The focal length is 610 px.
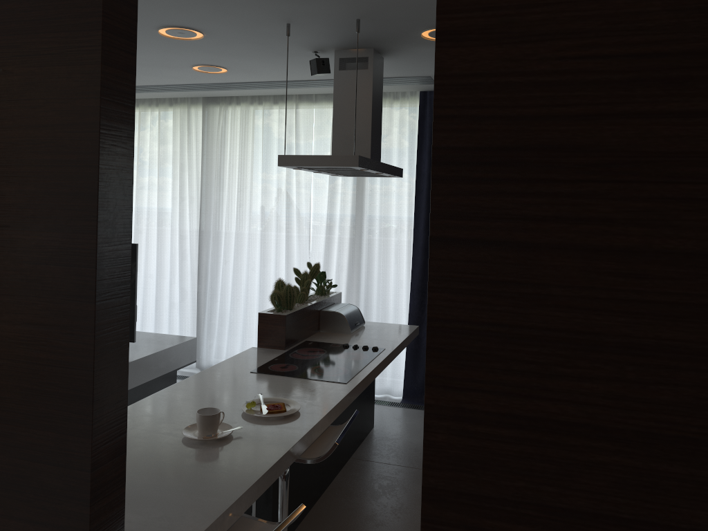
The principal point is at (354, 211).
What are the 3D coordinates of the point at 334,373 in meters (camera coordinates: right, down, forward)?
(-0.10, 0.81, 3.05)

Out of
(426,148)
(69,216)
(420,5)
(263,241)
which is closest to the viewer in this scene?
(69,216)

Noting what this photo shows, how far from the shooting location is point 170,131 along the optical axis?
5836 mm

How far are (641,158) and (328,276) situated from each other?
4457 millimetres

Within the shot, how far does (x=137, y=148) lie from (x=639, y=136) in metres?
5.56

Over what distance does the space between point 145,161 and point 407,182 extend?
8.49 feet

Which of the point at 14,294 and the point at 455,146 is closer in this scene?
the point at 455,146

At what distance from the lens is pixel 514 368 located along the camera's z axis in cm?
97

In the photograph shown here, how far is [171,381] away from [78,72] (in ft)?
13.7

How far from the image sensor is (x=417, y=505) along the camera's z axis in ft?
10.8

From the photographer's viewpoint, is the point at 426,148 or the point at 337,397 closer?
the point at 337,397

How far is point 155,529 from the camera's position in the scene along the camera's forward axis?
1.57 m

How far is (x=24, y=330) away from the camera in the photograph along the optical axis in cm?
125

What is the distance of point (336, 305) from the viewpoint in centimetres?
423

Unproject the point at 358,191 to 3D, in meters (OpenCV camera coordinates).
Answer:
(0.04, -0.17, 5.19)

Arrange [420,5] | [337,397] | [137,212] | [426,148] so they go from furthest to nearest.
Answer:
[137,212] > [426,148] > [420,5] > [337,397]

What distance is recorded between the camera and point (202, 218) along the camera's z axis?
5649 millimetres

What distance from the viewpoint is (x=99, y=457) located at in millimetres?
1224

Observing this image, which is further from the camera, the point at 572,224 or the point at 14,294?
the point at 14,294

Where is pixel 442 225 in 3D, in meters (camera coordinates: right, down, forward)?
(0.15, 0.02, 1.00)

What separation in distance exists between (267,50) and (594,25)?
308 centimetres

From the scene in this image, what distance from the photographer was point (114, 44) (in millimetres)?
1228

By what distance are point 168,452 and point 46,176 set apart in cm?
120
